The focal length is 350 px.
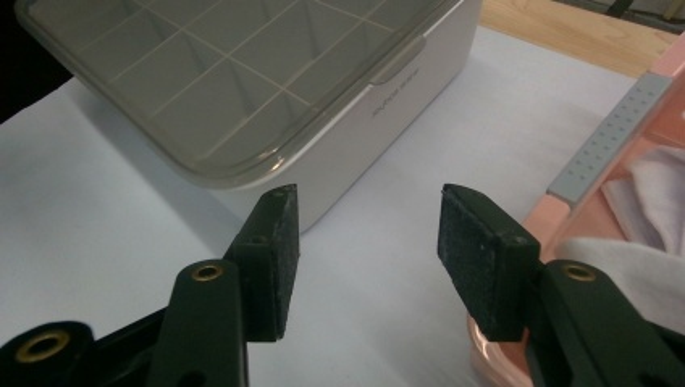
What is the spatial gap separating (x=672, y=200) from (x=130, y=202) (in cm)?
34.4

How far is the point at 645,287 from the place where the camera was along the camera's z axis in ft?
0.353

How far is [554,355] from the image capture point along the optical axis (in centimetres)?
6.4

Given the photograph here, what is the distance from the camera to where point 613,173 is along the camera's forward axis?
21.6 centimetres

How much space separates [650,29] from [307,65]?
29.7cm

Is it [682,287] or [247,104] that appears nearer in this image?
[682,287]

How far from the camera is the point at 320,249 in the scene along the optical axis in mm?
226

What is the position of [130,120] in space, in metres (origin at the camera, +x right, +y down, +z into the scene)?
(-0.124, -0.043, 0.205)

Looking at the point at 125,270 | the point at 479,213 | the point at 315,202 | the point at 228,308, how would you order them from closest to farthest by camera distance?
the point at 228,308, the point at 479,213, the point at 315,202, the point at 125,270

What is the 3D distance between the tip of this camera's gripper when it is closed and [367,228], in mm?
117

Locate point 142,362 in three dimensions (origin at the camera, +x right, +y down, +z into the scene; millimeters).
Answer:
(-35, 30, 62)

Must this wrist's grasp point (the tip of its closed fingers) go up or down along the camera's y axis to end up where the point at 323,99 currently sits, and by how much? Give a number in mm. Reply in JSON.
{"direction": "up", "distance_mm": 54}

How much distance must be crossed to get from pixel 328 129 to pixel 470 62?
0.576 ft

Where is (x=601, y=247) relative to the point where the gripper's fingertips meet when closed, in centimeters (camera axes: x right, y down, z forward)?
(7.6, 1.1, 0.1)

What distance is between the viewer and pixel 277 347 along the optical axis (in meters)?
0.201

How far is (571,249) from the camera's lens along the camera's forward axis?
11.9 cm

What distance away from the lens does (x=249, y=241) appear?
7.3cm

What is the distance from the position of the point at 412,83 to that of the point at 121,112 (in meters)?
0.178

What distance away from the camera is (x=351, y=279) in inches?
8.39

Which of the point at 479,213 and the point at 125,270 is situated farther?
the point at 125,270

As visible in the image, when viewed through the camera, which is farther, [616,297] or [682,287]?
[682,287]

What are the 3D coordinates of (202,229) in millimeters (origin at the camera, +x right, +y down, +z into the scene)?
(-98, 26, 247)

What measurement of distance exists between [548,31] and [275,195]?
336mm

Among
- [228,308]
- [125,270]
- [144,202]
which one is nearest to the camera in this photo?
[228,308]

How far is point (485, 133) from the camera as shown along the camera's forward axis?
0.250 meters

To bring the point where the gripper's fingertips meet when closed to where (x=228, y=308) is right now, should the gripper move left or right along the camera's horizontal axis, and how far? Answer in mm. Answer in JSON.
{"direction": "left", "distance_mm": 28}

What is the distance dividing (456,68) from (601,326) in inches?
9.61
